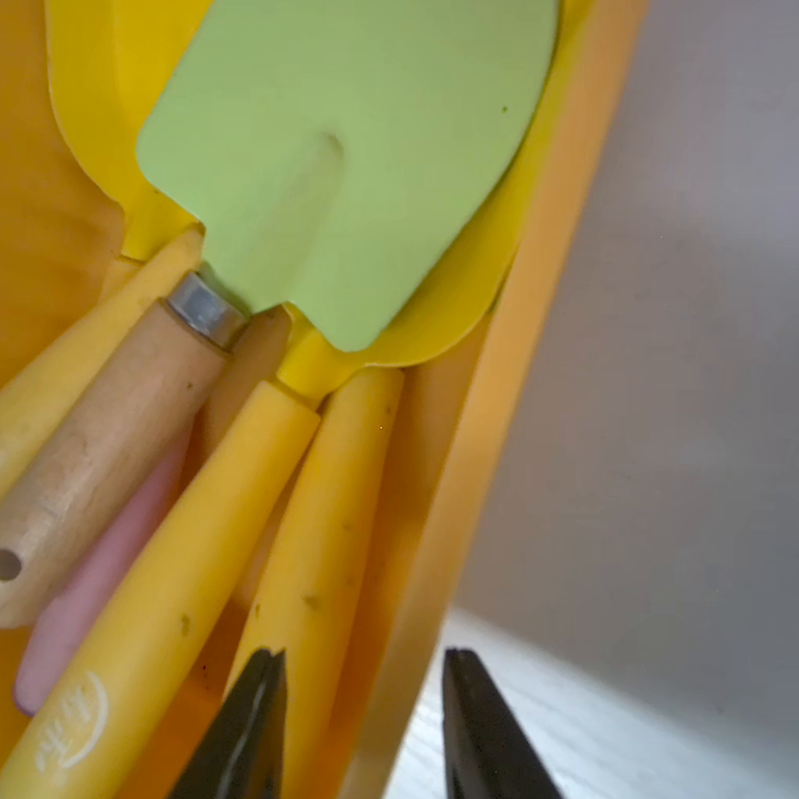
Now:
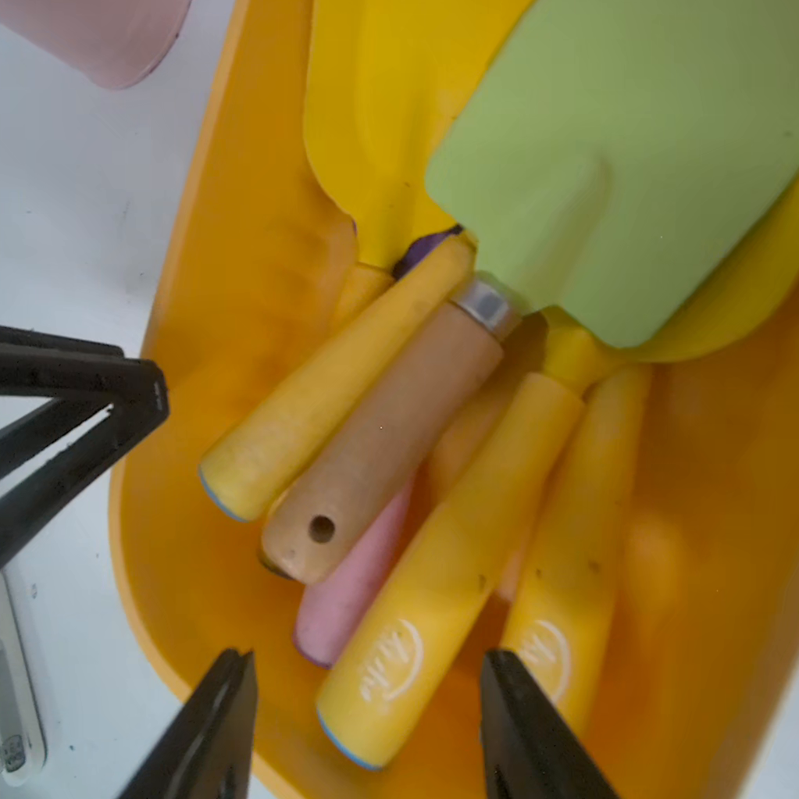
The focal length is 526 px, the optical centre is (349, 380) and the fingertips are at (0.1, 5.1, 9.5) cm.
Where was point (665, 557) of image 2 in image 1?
[413, 575]
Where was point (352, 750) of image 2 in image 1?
out of view
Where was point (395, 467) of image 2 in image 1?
[91, 490]
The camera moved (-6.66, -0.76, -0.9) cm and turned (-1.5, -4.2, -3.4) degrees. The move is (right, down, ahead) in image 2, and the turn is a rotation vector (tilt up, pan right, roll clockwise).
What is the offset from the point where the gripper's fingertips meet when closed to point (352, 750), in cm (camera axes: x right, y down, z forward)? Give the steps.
Match in image 1: out of view, so can't triangulate
Depth by eye: about 12.6 cm
Right of the camera: about 0.1 cm
Down from the camera: about 8.3 cm
From the fingertips = (right, down, depth) - fingertips = (0.1, 8.3, 12.6) - (0.1, 5.1, 9.5) = (0.0, 3.2, 3.1) cm
Would the fingertips close on that exact spot? no
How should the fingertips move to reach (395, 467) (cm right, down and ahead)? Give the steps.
Match in image 1: (91, 490)
Lens distortion: small
Corrected for the turn = (91, 490) rotated by (1.5, 4.2, 3.4) degrees = (133, 459)
Disparity in x = 133 - 395 = -262 px
Pixels from centre = 133 - 349 = -216 px
Depth = (focal length * move right - pixels from centre * move ahead) / disparity = (526 * (-6.66) - (-216) * (-0.9)) / (-262) = (-3503.16 - 194.4) / (-262) = -3697.56 / (-262) = 14.1 cm
Right of the camera = (x - centre x) * depth / focal length = (395 - 349) * 14.1 / 526 = 1.2 cm
Down from the camera = (y - centre y) * depth / focal length = (467 - 380) * 14.1 / 526 = 2.3 cm
From the fingertips = (right, down, depth) - fingertips = (1.2, 2.3, 14.1) - (0.1, 5.1, 9.5) = (1.1, -2.8, 4.6) cm
Would the fingertips close on that exact spot? no
